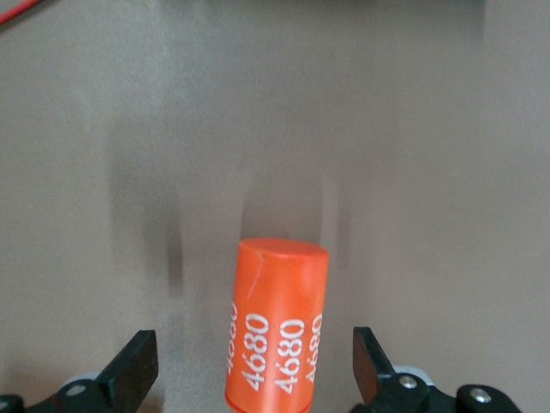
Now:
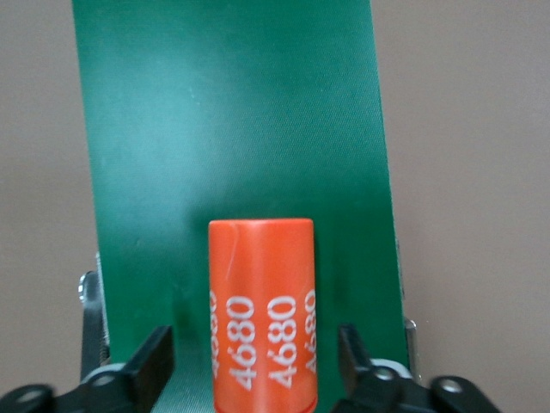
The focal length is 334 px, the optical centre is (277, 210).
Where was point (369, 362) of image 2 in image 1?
on the gripper
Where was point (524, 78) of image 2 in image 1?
out of view
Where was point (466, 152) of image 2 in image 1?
out of view
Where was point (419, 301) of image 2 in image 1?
out of view
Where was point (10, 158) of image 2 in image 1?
out of view
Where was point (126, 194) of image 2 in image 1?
out of view
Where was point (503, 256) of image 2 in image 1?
out of view
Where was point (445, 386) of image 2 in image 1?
on the gripper
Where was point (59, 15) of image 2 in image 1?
out of view
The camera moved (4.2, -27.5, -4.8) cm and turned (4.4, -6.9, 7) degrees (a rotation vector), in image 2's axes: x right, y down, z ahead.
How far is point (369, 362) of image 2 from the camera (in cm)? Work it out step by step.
Match in image 1: it moves with the camera, so can't triangulate
Estimated depth ≈ 11.8 cm
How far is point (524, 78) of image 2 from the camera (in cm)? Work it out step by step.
Match in image 1: out of view, so can't triangulate
Estimated depth ≈ 25.1 cm
